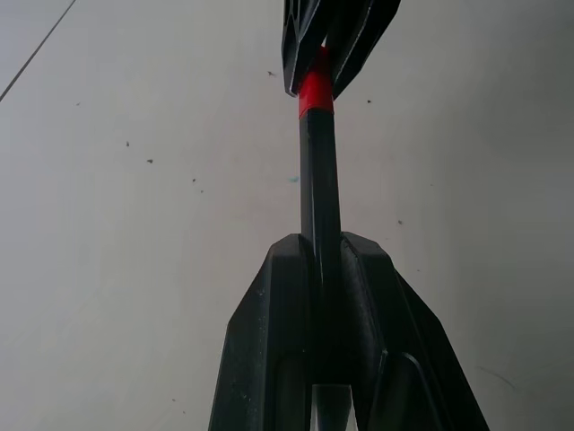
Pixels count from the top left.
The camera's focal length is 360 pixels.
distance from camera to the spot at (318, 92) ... 11cm
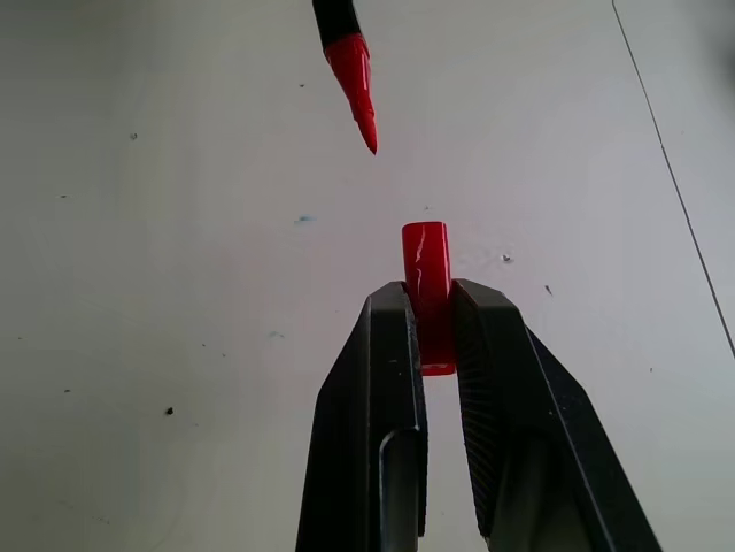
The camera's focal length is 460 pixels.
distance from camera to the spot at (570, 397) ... 6cm
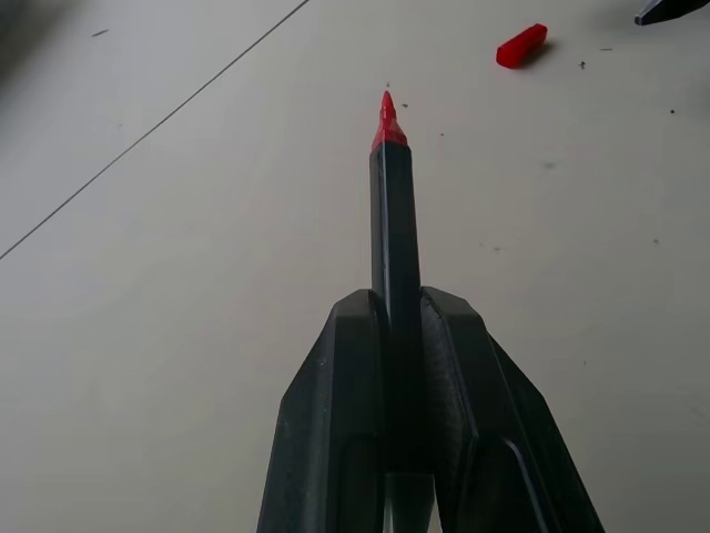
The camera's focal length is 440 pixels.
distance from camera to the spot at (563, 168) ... 19cm
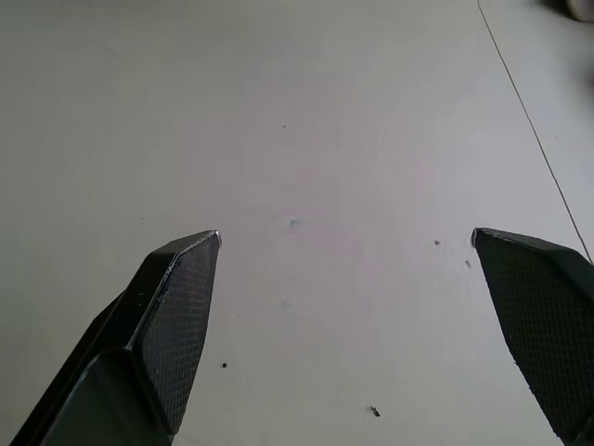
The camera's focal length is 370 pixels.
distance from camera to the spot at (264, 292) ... 16cm
